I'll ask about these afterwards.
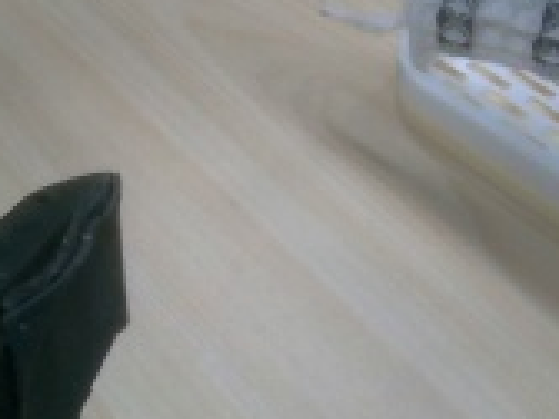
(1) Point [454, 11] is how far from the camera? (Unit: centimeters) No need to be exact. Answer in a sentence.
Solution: Along the camera's viewing axis, point [454, 11] is 23 cm out.
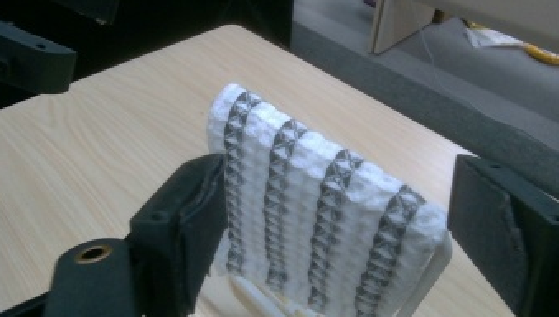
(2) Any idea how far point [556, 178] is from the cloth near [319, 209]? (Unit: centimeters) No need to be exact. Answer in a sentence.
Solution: Taking depth into account, point [556, 178] and the cloth near [319, 209] are 149 cm apart.
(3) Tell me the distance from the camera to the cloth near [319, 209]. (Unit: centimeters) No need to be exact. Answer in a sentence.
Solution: The camera is separated from the cloth near [319, 209] by 18 cm.
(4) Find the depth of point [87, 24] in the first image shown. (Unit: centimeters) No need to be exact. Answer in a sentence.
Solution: Looking through the camera, point [87, 24] in the first image shown is about 36 cm away.
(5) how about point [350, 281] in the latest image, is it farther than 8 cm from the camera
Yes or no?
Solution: yes
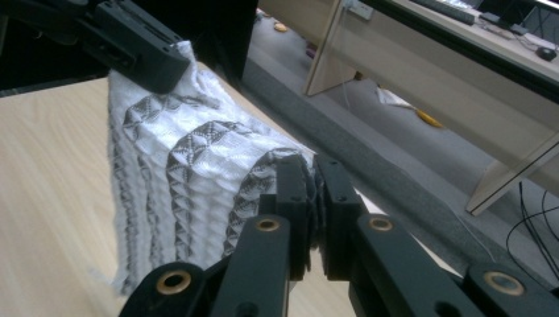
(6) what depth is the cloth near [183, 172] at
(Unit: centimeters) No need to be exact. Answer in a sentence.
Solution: The distance between the camera and the cloth near [183, 172] comes out to 11 cm.
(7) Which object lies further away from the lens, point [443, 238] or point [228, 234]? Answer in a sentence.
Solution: Comparing how far point [443, 238] and point [228, 234] are from the camera, the farther is point [443, 238].
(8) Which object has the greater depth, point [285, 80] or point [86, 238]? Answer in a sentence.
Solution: Between point [86, 238] and point [285, 80], the one that lies farther from the camera is point [285, 80].
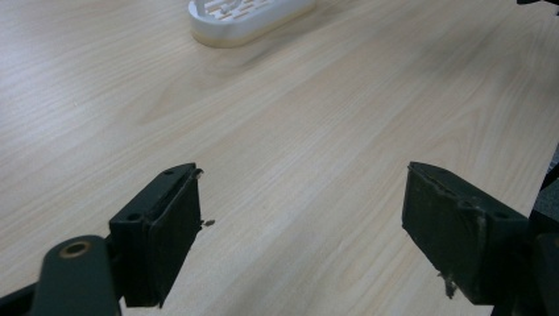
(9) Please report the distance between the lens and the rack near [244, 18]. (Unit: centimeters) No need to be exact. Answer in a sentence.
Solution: The rack near [244, 18] has a depth from the camera of 26 cm.
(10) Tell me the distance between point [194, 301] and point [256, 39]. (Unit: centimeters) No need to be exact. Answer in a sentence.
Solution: distance from point [194, 301] to point [256, 39] is roughly 24 cm
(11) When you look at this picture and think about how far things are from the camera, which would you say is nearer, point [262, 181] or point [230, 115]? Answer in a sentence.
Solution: For point [262, 181] versus point [230, 115], closer to the camera is point [262, 181].
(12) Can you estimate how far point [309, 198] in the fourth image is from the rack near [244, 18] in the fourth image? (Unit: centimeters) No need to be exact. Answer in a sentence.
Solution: In the real scene, the rack near [244, 18] in the fourth image and point [309, 198] in the fourth image are separated by 18 cm, point to point.
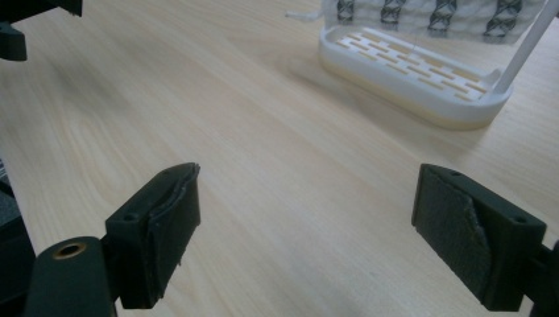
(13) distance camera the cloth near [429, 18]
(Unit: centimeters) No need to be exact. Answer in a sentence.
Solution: From where the picture was taken, the cloth near [429, 18] is about 19 cm away.
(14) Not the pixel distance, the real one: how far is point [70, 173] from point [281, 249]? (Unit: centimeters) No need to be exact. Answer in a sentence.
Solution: Point [70, 173] and point [281, 249] are 18 cm apart.
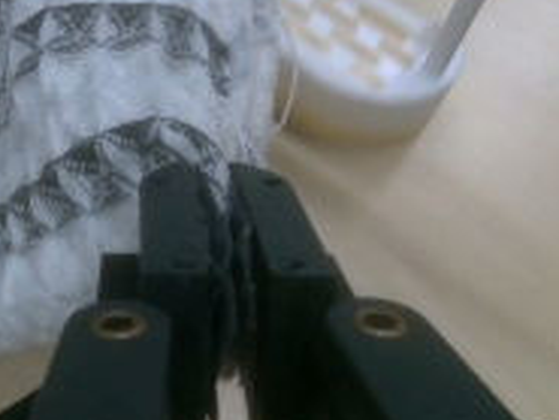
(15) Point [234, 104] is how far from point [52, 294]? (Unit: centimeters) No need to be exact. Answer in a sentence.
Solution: The vector from point [52, 294] to point [234, 104] has a length of 4 cm.
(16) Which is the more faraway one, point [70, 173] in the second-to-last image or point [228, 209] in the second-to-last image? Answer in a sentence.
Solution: Out of point [70, 173] in the second-to-last image and point [228, 209] in the second-to-last image, the one further from the camera is point [70, 173] in the second-to-last image.
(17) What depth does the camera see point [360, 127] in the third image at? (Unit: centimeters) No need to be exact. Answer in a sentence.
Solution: Looking through the camera, point [360, 127] in the third image is about 186 cm away.
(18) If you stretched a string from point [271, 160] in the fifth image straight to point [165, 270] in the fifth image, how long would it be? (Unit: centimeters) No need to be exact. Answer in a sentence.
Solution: From point [271, 160] in the fifth image to point [165, 270] in the fifth image it is 15 cm.
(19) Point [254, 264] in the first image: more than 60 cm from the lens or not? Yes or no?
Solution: no
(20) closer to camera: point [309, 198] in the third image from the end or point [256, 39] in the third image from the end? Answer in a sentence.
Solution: Of point [309, 198] in the third image from the end and point [256, 39] in the third image from the end, the shallower in depth is point [309, 198] in the third image from the end.
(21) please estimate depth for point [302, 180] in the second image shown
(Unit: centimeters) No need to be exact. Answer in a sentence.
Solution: Point [302, 180] in the second image shown appears at a camera distance of 18 cm.
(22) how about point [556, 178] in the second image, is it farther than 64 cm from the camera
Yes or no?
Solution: yes
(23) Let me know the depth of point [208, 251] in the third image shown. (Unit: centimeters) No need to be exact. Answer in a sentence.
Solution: The z-distance from the camera to point [208, 251] in the third image shown is 12 cm.
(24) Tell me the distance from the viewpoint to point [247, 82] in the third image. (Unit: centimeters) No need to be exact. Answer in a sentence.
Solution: Point [247, 82] in the third image sits 189 cm from the camera.
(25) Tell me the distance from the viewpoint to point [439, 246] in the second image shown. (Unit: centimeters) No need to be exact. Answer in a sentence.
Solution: Along the camera's viewing axis, point [439, 246] in the second image shown is 15 cm out.
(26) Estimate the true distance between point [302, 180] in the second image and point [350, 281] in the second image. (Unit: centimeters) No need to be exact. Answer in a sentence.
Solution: Between point [302, 180] in the second image and point [350, 281] in the second image, the distance is 7 cm.
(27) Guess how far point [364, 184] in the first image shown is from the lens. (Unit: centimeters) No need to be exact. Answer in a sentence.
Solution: The z-distance from the camera to point [364, 184] in the first image shown is 28 cm.
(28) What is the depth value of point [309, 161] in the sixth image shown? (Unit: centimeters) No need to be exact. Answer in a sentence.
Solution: By my estimate, point [309, 161] in the sixth image shown is 23 cm from the camera.
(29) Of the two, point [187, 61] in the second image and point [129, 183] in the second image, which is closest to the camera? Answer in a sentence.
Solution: From the camera's viewpoint, the closer of point [187, 61] in the second image and point [129, 183] in the second image is point [129, 183] in the second image.
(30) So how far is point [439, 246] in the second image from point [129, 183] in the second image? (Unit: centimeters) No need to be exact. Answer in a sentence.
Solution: The actual distance between point [439, 246] in the second image and point [129, 183] in the second image is close to 36 cm.
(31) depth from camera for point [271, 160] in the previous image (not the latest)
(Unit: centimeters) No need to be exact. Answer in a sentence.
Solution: Point [271, 160] in the previous image (not the latest) is at a depth of 22 cm.
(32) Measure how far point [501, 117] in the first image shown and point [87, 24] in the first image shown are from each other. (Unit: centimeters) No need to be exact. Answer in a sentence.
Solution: Point [501, 117] in the first image shown and point [87, 24] in the first image shown are 21 cm apart.
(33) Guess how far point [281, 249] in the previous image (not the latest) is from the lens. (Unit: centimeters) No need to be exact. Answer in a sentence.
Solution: Looking through the camera, point [281, 249] in the previous image (not the latest) is about 17 cm away.
